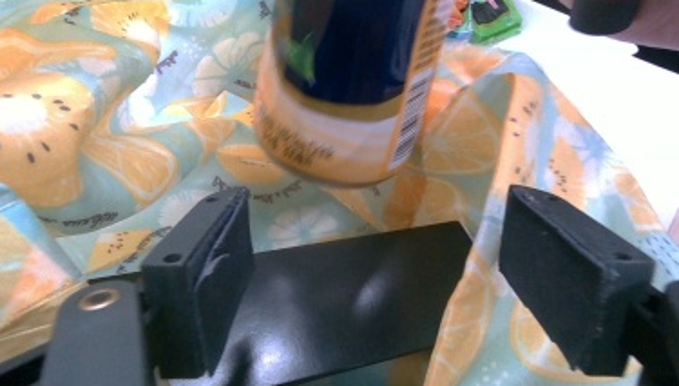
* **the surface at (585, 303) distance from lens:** 69 mm
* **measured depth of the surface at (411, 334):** 132 mm
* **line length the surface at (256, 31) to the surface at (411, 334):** 144 mm
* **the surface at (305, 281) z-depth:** 140 mm
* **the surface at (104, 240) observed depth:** 183 mm
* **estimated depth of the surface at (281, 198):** 229 mm
